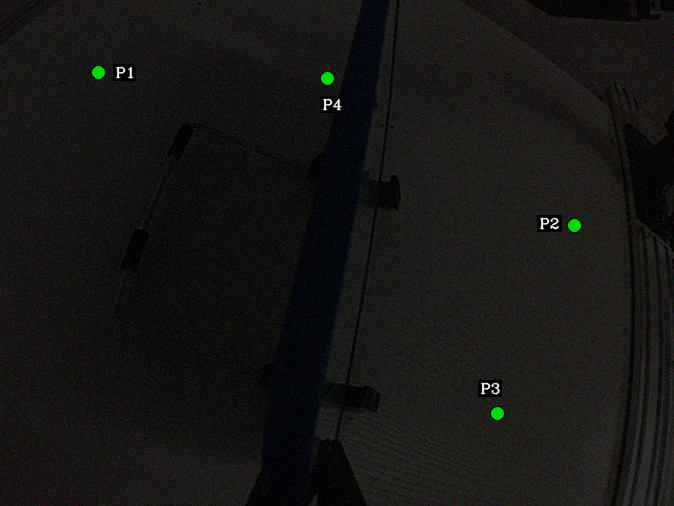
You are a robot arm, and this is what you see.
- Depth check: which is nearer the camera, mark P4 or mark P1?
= mark P1
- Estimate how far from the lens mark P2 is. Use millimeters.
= 411
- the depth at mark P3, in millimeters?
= 292
